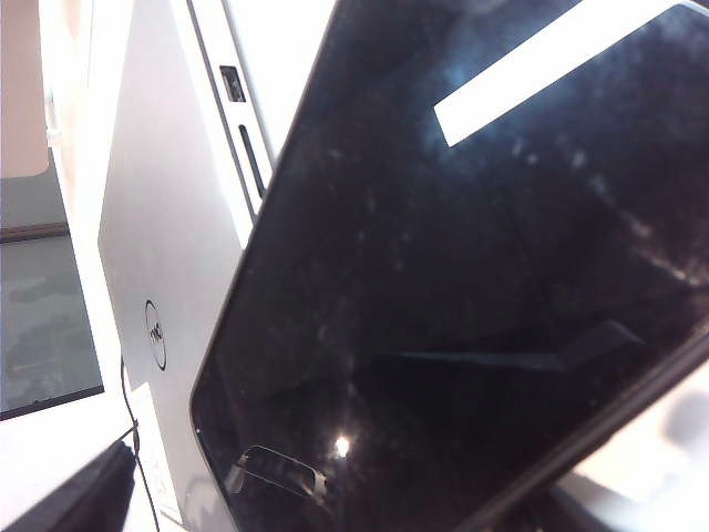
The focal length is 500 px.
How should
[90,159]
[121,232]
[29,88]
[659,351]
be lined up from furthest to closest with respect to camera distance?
[29,88], [90,159], [121,232], [659,351]

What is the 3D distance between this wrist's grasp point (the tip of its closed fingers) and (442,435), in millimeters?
26

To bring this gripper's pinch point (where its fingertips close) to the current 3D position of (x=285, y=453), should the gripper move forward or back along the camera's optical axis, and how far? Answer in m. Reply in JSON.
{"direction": "forward", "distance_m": 0.029}

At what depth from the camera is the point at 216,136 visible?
15.6cm

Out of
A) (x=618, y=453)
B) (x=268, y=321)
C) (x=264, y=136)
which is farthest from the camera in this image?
(x=264, y=136)

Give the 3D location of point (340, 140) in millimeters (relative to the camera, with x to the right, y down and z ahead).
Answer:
(-4, -24, 96)

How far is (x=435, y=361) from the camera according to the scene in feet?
0.28

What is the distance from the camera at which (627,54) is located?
0.06 m

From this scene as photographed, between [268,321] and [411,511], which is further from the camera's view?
[268,321]

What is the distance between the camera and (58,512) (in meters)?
0.08

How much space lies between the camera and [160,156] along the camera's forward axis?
8.10 inches

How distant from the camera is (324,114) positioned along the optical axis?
0.10 m

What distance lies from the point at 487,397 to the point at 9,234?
233.0 centimetres

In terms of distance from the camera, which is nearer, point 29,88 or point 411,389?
point 411,389

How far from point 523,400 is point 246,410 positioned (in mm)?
86

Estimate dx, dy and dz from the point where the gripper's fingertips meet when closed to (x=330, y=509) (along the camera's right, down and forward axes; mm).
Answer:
(2, 18, 18)

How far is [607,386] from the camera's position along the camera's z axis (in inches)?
2.56

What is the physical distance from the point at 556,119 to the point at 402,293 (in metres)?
0.04

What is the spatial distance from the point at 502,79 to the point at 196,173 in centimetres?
12.6

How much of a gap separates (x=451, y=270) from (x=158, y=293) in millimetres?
208

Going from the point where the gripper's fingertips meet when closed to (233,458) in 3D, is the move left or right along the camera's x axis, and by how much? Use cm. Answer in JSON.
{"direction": "left", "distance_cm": 2.8}

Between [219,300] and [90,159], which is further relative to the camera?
[90,159]

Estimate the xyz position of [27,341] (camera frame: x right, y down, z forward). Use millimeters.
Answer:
(-1262, 293, 1913)

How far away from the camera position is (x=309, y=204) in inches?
4.13

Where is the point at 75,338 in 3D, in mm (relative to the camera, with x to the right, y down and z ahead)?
(-1109, 289, 1971)

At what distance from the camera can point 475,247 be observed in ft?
0.25

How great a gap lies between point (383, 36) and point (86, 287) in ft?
2.61
